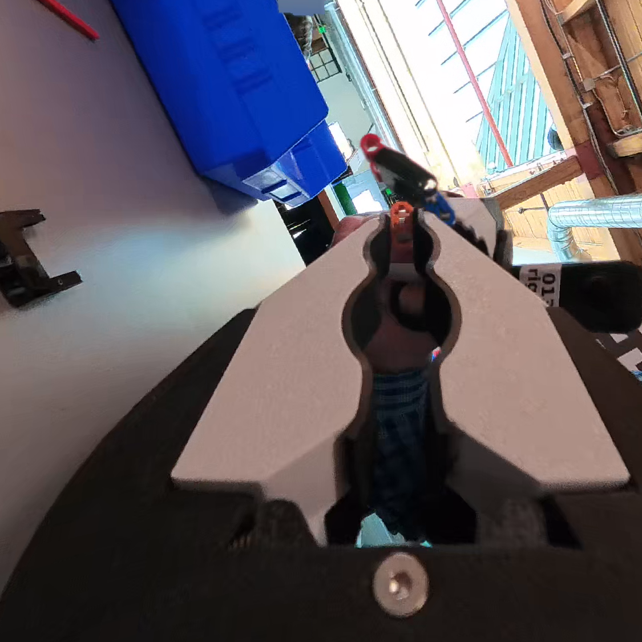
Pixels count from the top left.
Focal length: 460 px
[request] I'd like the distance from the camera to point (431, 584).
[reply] Roughly 52 mm from the viewpoint.
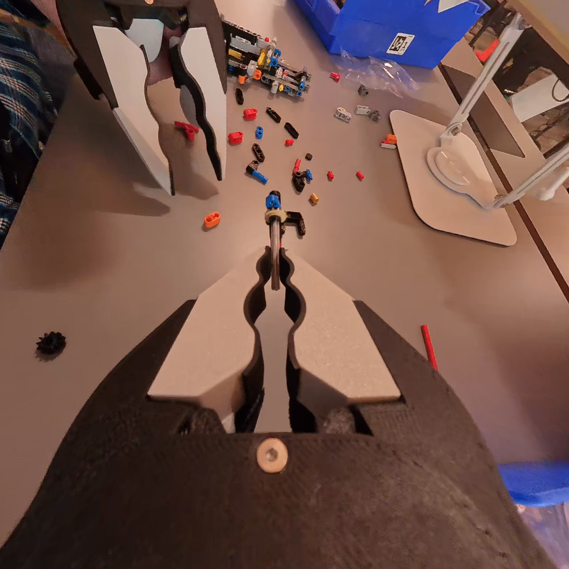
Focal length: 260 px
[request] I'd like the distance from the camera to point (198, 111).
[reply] Roughly 201 mm from the viewpoint.
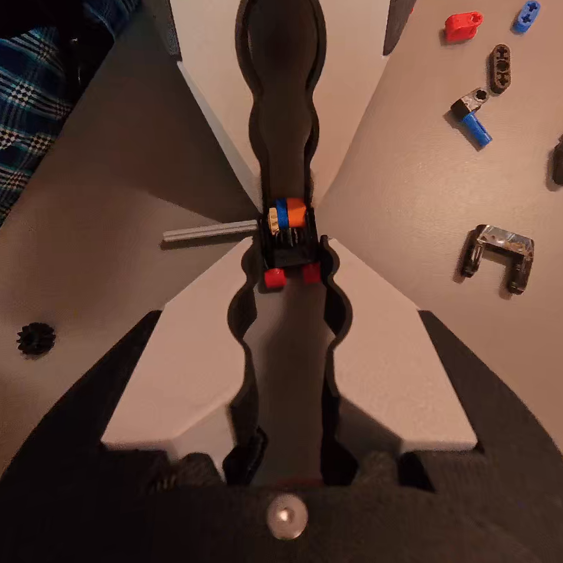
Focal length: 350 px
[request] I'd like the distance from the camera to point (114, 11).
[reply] Roughly 164 mm from the viewpoint.
